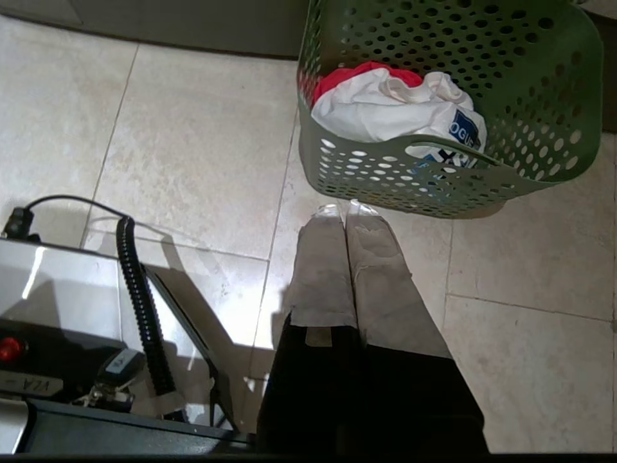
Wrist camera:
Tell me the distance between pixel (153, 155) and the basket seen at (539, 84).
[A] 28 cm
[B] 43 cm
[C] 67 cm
C
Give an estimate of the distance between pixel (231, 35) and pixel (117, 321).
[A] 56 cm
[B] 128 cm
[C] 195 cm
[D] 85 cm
A
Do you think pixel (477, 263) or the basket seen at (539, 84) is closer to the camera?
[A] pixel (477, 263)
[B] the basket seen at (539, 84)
B
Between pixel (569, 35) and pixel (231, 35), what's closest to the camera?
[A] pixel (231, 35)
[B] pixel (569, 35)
B
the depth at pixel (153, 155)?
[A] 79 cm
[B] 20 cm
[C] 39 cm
A
